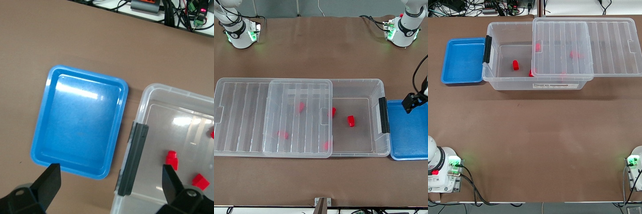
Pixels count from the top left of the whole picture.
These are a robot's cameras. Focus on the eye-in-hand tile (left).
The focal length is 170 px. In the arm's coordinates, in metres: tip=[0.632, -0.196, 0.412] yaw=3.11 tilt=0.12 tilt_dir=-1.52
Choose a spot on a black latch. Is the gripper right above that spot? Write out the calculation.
Black latch: at (132, 164)
Going straight down, the gripper lands at: (120, 131)
Offset right in the picture ≈ 0.029 m
Offset up in the picture ≈ -0.061 m
Picture right, in the arm's axes = (cos(yaw), sin(yaw)) = (cos(3.11), sin(3.11)) = (-1.000, 0.032)
Picture up, in the arm's axes = (-sin(yaw), cos(yaw)) = (-0.032, -1.000)
Move = offset right × picture right + offset up × picture up = 0.029 × (-1.000, 0.032) + (-0.061) × (-0.032, -1.000) = (-0.027, 0.062) m
New position = tip + move = (0.632, -0.196) + (-0.027, 0.062) = (0.605, -0.134) m
Length of the move = √((-0.027)² + 0.062²) = 0.068 m
Lined up (within 0.02 m)? 0.068 ≥ 0.02, so no
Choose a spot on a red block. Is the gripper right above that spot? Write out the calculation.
Red block: at (171, 159)
Going straight down, the gripper lands at: (120, 131)
Offset right in the picture ≈ 0.158 m
Offset up in the picture ≈ -0.085 m
Picture right, in the arm's axes = (cos(yaw), sin(yaw)) = (cos(3.11), sin(3.11)) = (-1.000, 0.032)
Picture up, in the arm's axes = (-sin(yaw), cos(yaw)) = (-0.032, -1.000)
Move = offset right × picture right + offset up × picture up = 0.158 × (-1.000, 0.032) + (-0.085) × (-0.032, -1.000) = (-0.155, 0.090) m
New position = tip + move = (0.632, -0.196) + (-0.155, 0.090) = (0.477, -0.106) m
Length of the move = √((-0.155)² + 0.090²) = 0.179 m
Lined up (within 0.02 m)? 0.179 ≥ 0.02, so no
